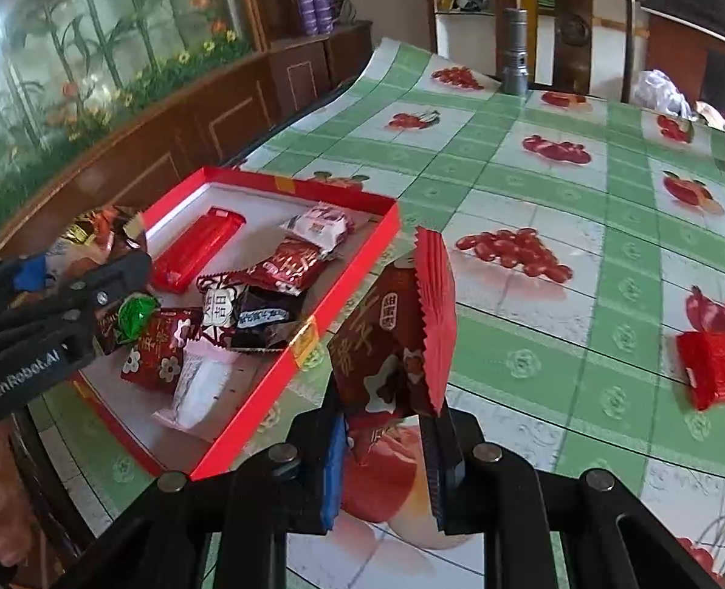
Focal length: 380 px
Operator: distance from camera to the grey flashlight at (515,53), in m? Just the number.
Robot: 0.475
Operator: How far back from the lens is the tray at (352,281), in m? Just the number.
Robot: 0.264
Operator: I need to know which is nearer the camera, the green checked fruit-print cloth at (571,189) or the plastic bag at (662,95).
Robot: green checked fruit-print cloth
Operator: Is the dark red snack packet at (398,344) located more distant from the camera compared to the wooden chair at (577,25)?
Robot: no
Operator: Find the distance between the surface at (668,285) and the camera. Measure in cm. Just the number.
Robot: 23.3
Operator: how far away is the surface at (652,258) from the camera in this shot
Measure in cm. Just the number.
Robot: 25.3
